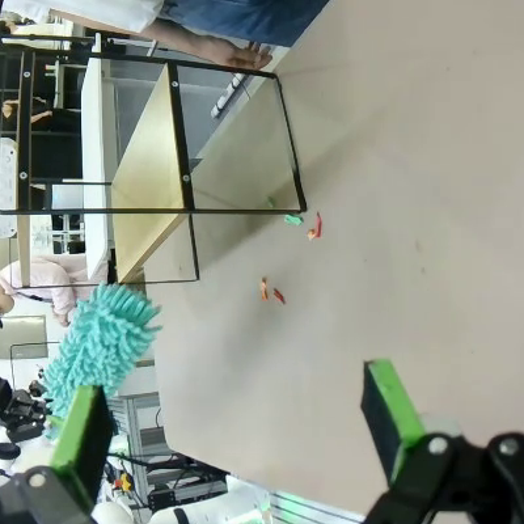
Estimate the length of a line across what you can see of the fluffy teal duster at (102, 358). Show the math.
Actual size: about 9.4 cm
Edges: (68, 334), (126, 375)
Apparent size = sqrt((126 - 68)^2 + (375 - 334)^2) = 71 px
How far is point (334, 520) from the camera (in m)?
0.734
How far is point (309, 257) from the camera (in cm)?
57.7
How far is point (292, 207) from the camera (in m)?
0.608
